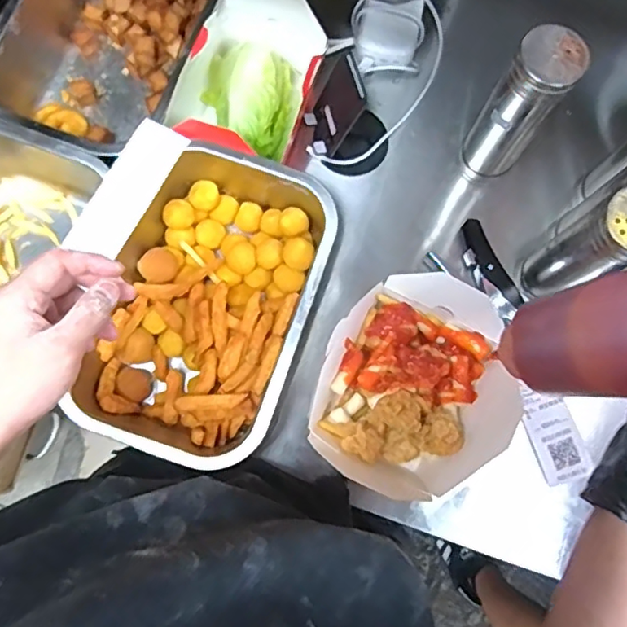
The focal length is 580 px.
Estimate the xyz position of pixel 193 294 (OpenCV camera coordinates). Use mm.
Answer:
(-131, -21, 626)

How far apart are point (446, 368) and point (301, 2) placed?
443mm

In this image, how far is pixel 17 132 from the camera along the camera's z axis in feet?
1.960

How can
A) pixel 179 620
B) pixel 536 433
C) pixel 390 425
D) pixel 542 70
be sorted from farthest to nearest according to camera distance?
pixel 536 433
pixel 390 425
pixel 542 70
pixel 179 620

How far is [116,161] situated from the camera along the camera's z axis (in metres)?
0.592

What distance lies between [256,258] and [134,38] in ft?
1.006

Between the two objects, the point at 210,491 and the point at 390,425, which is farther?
the point at 390,425

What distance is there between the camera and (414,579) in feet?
1.337

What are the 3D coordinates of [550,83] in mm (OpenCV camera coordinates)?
(215, -209, 522)

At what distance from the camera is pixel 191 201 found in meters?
0.646

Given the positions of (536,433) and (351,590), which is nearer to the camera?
(351,590)

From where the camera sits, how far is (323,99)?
0.646 meters

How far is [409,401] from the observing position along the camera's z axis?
1.902 ft

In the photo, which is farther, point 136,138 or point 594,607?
point 136,138

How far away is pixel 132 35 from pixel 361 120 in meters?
0.292

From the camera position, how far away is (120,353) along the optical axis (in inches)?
24.45

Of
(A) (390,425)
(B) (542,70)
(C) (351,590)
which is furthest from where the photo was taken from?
(A) (390,425)

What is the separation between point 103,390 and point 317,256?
0.259 metres

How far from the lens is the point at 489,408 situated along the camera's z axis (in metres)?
0.572

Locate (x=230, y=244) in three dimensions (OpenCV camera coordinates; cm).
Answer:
(-9.3, -7.8, 64.7)

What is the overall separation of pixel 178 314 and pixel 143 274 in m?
0.060

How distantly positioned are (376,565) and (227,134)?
1.413ft

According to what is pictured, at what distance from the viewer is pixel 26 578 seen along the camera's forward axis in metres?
0.290
